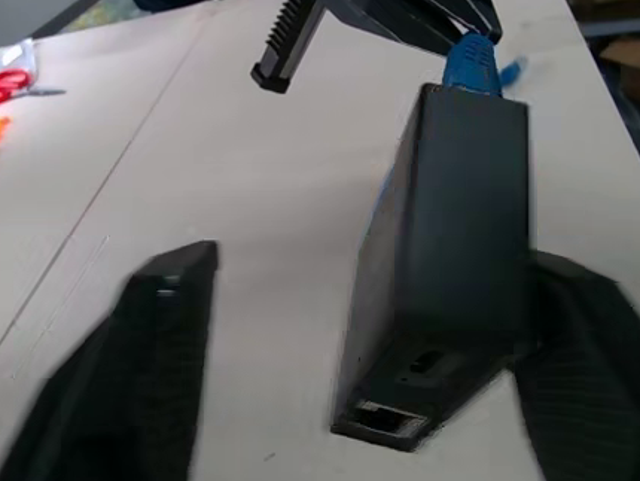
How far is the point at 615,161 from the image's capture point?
0.32 metres

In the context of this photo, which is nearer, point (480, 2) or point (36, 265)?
point (480, 2)

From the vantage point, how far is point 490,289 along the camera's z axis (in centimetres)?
7.8

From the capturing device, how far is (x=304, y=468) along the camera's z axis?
226 millimetres

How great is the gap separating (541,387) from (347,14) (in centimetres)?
11.0

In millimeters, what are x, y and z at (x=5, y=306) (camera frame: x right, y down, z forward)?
(-201, 42, 367)

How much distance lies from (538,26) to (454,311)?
43.4 cm

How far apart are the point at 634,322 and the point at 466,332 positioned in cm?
2.1

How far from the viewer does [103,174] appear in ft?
1.50

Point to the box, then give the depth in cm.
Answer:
(442, 250), 8.2 cm

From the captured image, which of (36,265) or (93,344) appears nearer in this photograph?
(93,344)

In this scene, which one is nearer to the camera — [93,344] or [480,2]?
[93,344]

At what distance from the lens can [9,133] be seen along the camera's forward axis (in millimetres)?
568

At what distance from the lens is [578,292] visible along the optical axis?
0.08 m

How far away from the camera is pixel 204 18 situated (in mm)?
669

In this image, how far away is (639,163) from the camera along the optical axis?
0.31 meters

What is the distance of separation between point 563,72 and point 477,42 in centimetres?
31.2

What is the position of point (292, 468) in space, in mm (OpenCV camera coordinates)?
(-11, 87, 227)
